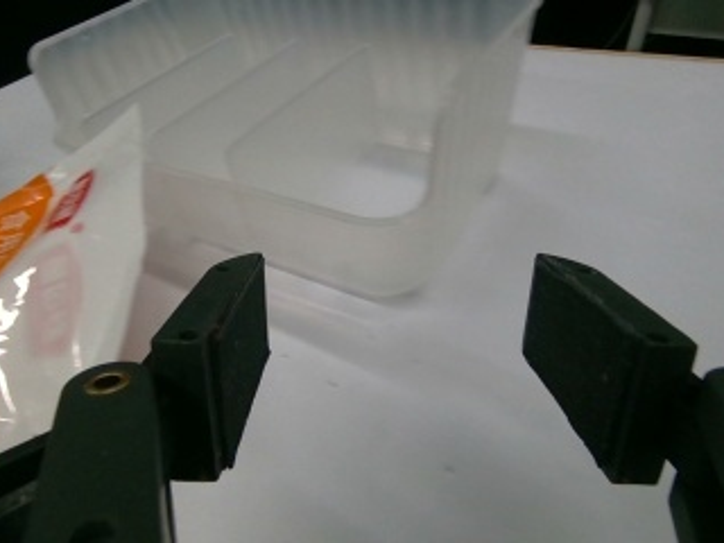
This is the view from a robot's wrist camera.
I want to know how far pixel 286,105 is from the camera. Give it in inches. Return JSON.
Answer:
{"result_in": 9.0}
Check which of pixel 498,69 and pixel 315,121 is farther from the camera. Return JSON.
Answer:
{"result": "pixel 315,121"}
need distance pixel 498,69 to pixel 578,195
Give it in inches. Return JSON.
Answer:
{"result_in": 3.4}
Report the depth value at pixel 519,428. Give it in inches. Return JSON.
Answer:
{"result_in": 6.7}
